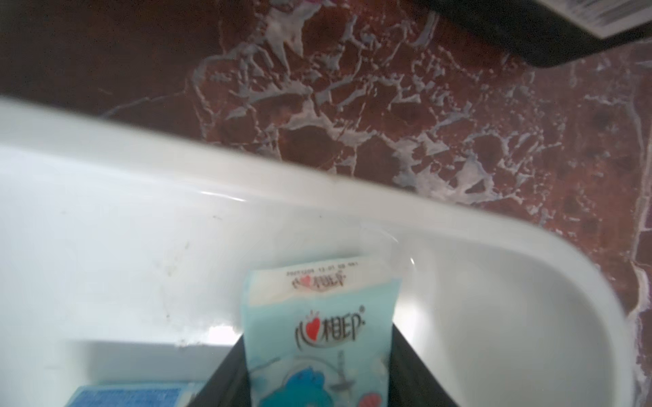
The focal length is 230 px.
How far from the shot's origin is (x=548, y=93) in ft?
0.366

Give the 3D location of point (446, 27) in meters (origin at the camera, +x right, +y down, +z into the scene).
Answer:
(0.055, -0.071, 0.100)

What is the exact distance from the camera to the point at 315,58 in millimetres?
95

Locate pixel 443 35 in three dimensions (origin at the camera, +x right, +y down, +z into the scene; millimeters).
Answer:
(54, -68, 101)

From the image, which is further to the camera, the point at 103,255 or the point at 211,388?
the point at 103,255

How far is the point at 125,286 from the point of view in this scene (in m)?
0.093

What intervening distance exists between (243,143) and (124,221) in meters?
0.054

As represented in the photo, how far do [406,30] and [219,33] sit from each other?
7.7 cm

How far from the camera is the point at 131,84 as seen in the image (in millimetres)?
87

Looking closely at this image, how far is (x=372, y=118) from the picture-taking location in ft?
0.333

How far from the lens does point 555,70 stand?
0.110 m

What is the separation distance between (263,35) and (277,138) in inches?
1.47

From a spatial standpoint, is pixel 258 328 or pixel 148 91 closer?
pixel 258 328

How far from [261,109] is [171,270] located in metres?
0.072

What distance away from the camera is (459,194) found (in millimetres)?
113

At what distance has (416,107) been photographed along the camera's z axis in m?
0.103

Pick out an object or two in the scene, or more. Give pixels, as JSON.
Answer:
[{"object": "teal packet", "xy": [320, 306]}]
